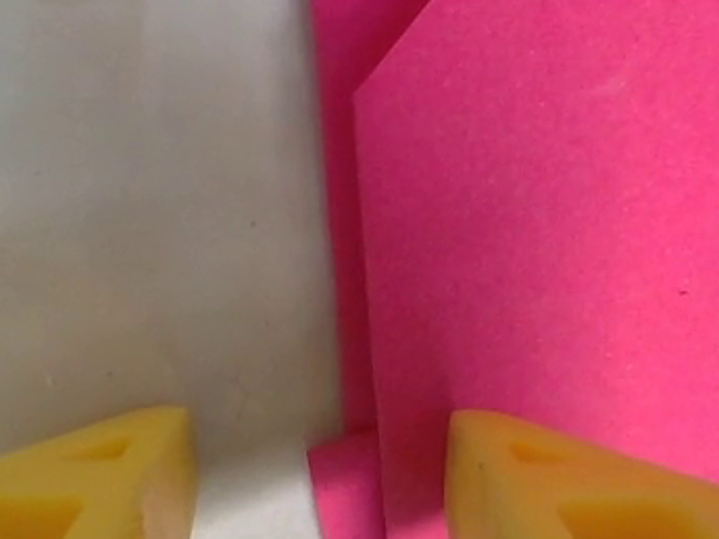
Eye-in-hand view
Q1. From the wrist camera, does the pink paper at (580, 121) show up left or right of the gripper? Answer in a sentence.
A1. Relative to the end effector, the pink paper at (580, 121) falls on the right.

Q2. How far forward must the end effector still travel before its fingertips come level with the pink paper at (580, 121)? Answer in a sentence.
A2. The along-axis distance from the fingertips to the pink paper at (580, 121) works out to 0.5 inches.

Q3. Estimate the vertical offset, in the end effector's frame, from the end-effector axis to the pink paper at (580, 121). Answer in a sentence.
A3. In the wrist camera image, the vertical offset of the pink paper at (580, 121) from the gripper's pointing line is 1.4 inches up.

